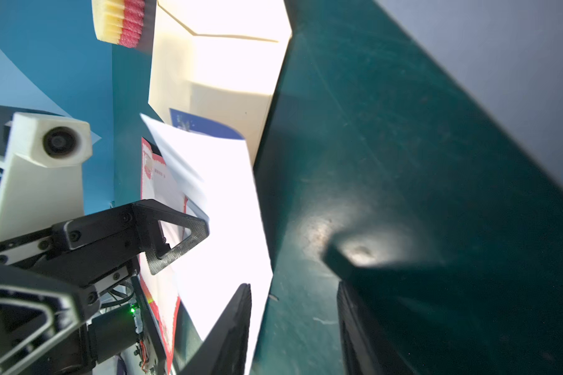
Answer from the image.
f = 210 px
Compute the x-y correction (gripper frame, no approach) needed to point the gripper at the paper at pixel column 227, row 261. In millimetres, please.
To line the gripper up with the paper at pixel column 227, row 261 in its own frame, it should move 48 mm left and 42 mm down.
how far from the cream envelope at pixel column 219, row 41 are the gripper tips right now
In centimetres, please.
Around 15.8 cm to the cream envelope at pixel column 219, row 41.
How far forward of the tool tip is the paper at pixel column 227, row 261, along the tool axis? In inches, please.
2.3 in along the approach axis.
